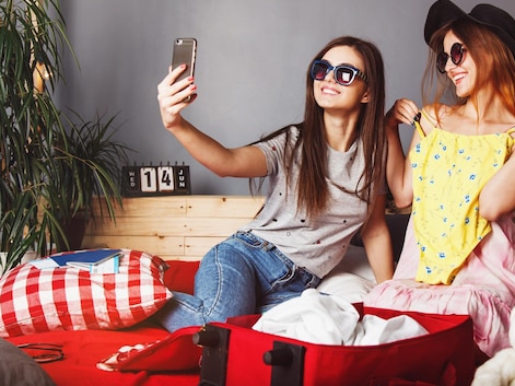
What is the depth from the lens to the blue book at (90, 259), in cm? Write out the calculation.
Edges: (50, 258), (119, 258)
True span across the view ≈ 20.9 cm
Apparent span = 119 − 50 = 69 px
Focal length ≈ 720 px
Depth = focal length × true span ÷ apparent span = 720 × 20.9 ÷ 69 = 218.1 cm
